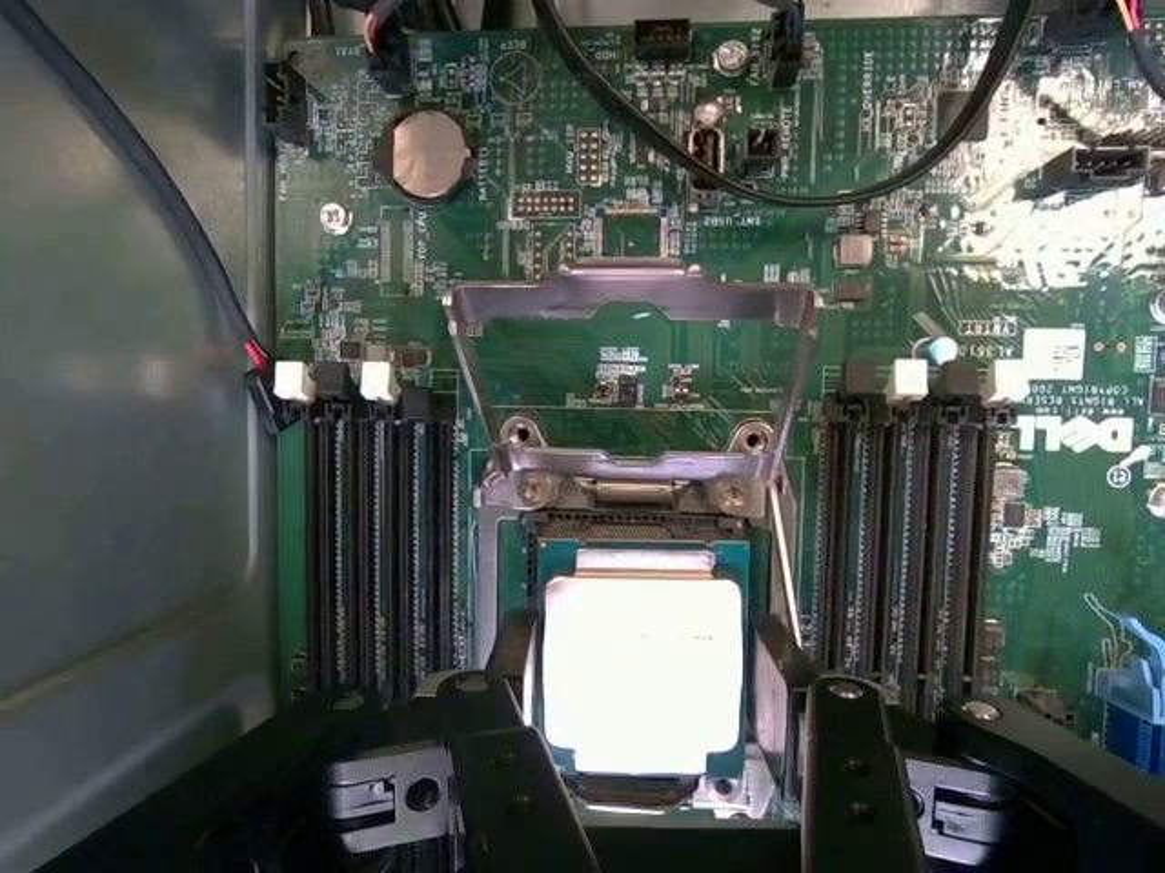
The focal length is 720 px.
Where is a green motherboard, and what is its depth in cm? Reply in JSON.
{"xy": [1022, 253], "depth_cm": 16.2}
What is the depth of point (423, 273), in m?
0.177
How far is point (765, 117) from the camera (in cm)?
16.6
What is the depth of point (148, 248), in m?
0.139
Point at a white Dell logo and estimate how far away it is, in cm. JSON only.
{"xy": [1078, 435], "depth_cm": 16.3}
